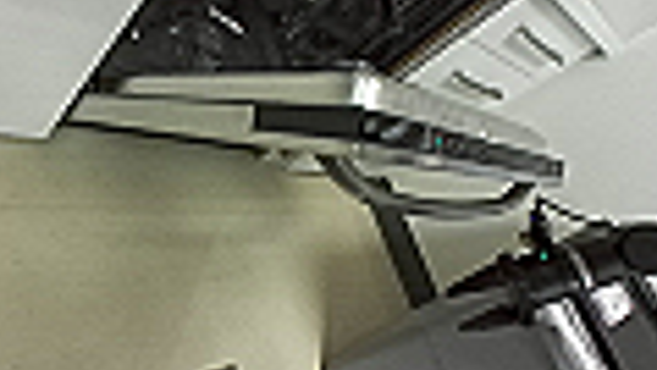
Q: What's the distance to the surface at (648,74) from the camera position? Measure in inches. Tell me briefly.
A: Seen from the camera, the surface at (648,74) lies at a depth of 49.8 inches.
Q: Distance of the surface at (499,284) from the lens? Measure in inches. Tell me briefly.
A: Looking through the camera, the surface at (499,284) is about 27.5 inches away.
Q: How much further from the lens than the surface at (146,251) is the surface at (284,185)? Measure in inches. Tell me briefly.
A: The depth of the surface at (284,185) exceeds that of the surface at (146,251) by 17.4 inches.
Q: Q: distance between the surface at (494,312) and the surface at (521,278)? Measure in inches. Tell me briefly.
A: From the surface at (494,312) to the surface at (521,278) it is 4.1 inches.
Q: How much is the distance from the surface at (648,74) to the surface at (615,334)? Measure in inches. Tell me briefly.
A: The distance of the surface at (648,74) from the surface at (615,334) is about 29.3 inches.
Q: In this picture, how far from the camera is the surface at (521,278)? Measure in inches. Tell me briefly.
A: The z-distance from the camera to the surface at (521,278) is 25.3 inches.
